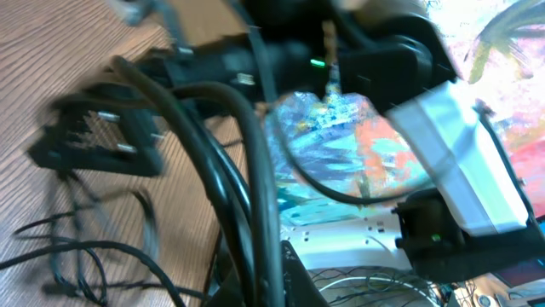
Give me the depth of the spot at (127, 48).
It's roughly 25.4in from the lens.
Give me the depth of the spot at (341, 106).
It's roughly 36.1in from the lens.
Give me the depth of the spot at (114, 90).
It's roughly 6.0in from the lens.
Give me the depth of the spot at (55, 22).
It's roughly 21.7in from the lens.
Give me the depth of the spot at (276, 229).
It's roughly 2.5in from the lens.
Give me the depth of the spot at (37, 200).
It's roughly 15.8in from the lens.
